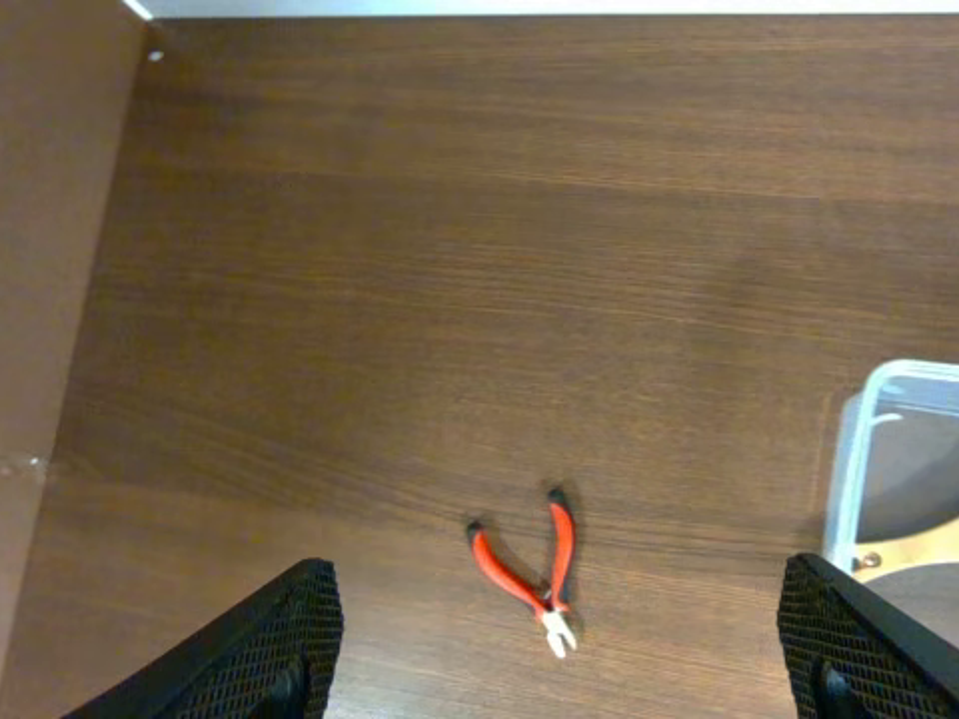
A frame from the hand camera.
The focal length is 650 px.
Left/right offset of the container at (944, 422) with respect to the end effector (m)? Format: JSON Positive means left. -> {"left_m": -0.254}
How far away from the viewer does the container sit (m)? Format: JSON -> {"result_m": 0.432}
What horizontal-and-vertical displacement aligns the gripper with the pliers at (548, 606) (m)? Format: JSON Count left and up as positive. -> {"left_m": 0.012, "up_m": -0.285}
What's the depth to the pliers at (548, 606) (m)? Format: JSON -> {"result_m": 0.458}
